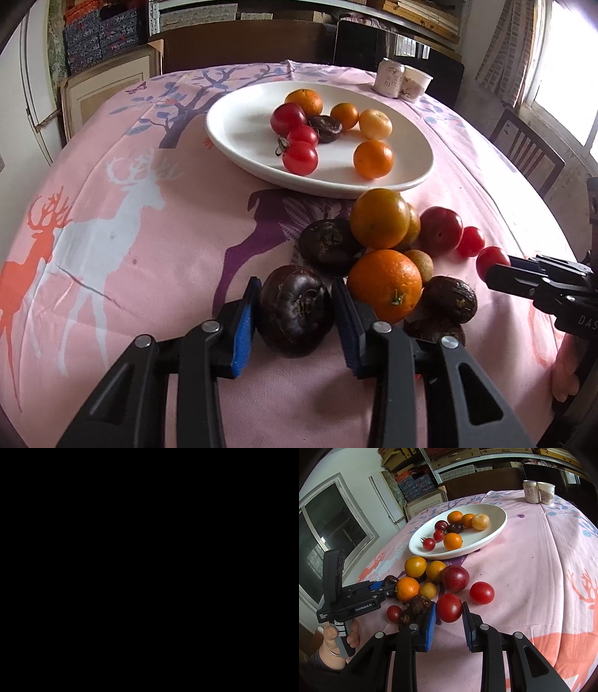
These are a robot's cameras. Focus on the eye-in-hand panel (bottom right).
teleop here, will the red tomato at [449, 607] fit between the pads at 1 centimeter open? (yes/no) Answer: no
